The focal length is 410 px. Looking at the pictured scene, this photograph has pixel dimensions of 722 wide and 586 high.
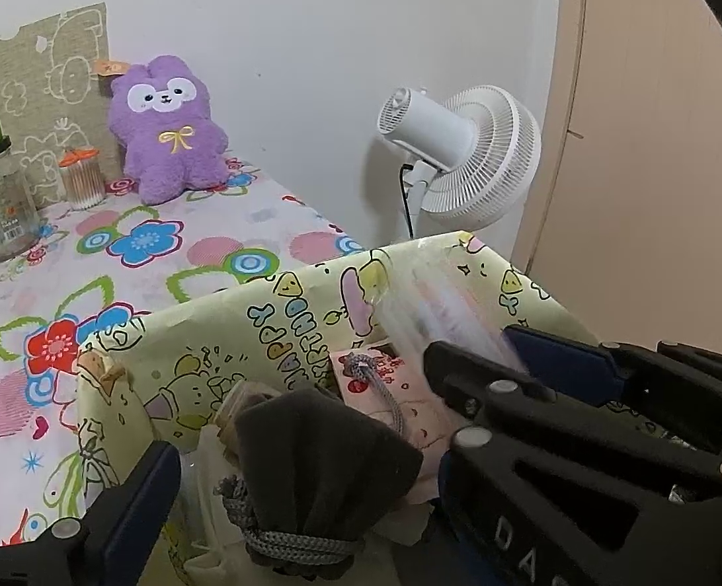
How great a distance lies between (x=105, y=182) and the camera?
506 millimetres

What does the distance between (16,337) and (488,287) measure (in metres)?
0.358

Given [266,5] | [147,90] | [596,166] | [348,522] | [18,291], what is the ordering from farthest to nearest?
[596,166] → [266,5] → [147,90] → [18,291] → [348,522]

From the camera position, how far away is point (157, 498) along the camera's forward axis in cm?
7.8

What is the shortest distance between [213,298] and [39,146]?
0.516 metres

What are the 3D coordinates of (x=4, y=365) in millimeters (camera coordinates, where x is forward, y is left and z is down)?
(226, 279, 49)

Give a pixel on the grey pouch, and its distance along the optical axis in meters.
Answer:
(321,472), 0.103 meters

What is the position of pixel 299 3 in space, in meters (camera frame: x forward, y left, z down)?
(0.538, 0.079, -0.478)

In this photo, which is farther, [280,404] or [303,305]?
[303,305]

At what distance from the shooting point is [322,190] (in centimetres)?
77.6

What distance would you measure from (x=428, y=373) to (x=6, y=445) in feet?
0.863

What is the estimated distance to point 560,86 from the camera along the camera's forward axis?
908mm

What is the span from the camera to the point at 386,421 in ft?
0.488

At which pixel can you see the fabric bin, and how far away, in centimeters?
(302,300), 17.3 centimeters

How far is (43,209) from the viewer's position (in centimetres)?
44.6

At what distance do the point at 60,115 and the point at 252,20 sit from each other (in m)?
0.318

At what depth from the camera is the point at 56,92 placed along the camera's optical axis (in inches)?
15.50

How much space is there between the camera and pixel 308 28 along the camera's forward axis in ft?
1.882

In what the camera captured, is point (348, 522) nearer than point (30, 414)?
Yes
